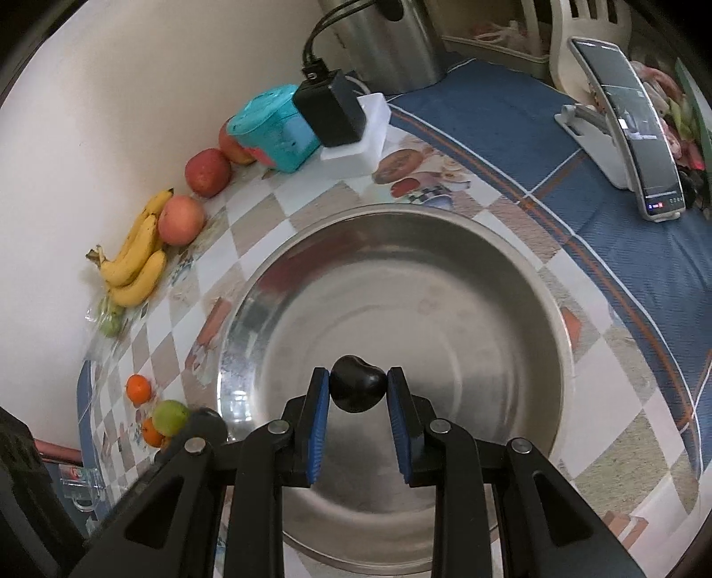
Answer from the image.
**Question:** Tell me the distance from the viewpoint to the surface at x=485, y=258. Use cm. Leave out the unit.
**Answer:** 14.5

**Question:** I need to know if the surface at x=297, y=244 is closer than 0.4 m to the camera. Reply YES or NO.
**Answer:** YES.

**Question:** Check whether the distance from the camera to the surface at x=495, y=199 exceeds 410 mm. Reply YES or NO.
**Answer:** NO.

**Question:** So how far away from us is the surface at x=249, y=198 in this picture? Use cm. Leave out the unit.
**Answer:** 30.4

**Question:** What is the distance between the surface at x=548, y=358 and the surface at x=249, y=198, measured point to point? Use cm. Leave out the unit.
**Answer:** 34.0

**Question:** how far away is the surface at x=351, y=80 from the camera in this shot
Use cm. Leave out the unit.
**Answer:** 29.6

